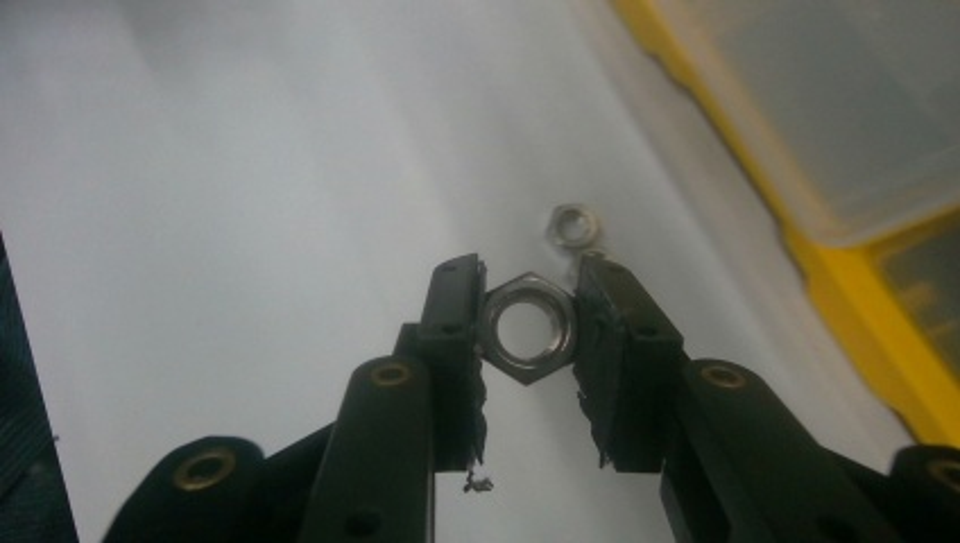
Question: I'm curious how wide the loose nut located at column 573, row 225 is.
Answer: 23mm

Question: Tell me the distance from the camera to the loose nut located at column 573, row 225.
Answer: 227mm

